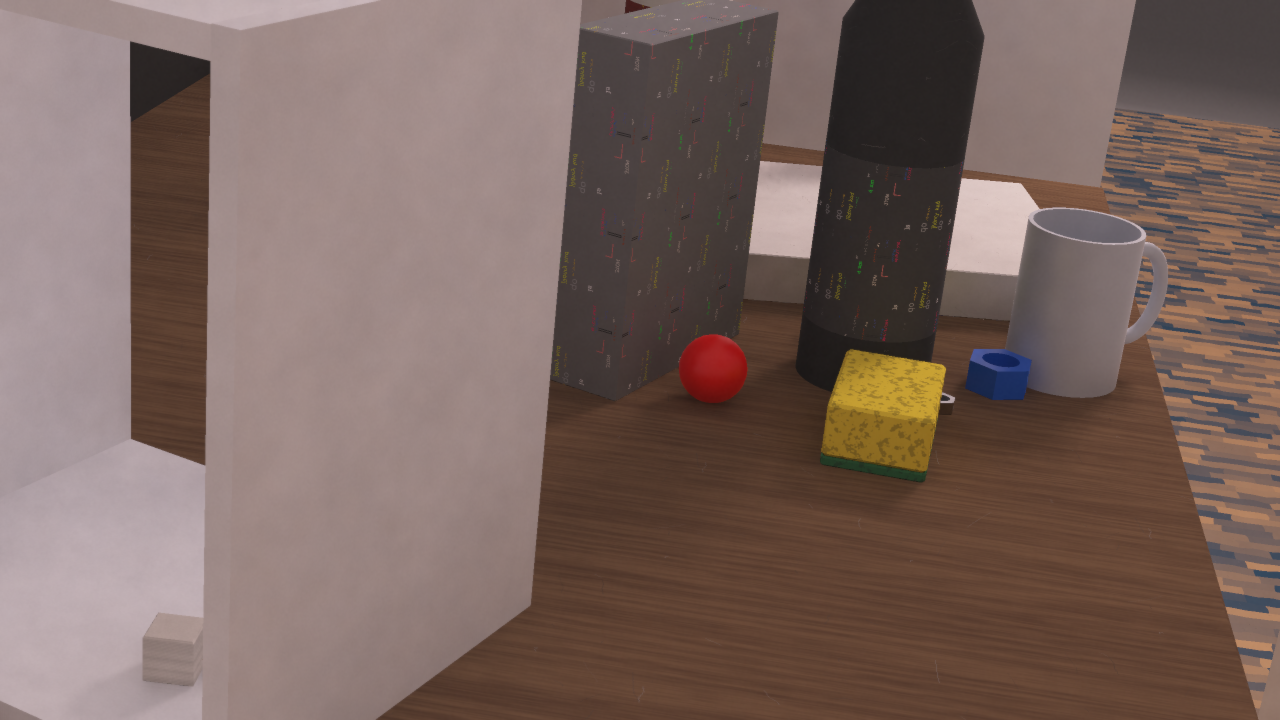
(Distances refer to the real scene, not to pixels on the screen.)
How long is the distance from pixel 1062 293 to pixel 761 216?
28.6cm

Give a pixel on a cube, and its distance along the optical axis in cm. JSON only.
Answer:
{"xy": [173, 650], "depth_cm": 81.6}

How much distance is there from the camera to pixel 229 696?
73.2 centimetres

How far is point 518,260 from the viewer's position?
0.84 m

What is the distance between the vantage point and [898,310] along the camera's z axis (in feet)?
3.97

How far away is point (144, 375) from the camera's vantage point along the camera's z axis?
3.795 ft

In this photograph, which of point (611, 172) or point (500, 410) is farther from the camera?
point (611, 172)

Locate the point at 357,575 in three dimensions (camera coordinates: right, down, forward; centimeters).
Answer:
(-11.6, 8.9, 79.1)

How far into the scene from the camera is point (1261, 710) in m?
1.93

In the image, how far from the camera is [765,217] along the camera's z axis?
4.776ft

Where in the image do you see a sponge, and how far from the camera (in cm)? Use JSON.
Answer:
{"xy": [883, 415], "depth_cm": 111.1}

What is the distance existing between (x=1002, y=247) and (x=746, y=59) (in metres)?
0.33

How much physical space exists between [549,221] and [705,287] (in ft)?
1.33

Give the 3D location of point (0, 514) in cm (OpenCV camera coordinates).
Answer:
(-31.6, 7.6, 95.0)

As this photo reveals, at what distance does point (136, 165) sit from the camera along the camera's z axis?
5.066ft

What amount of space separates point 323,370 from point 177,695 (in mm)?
180

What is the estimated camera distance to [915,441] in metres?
1.11

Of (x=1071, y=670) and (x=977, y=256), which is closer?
(x=1071, y=670)

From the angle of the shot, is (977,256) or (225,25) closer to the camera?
(225,25)
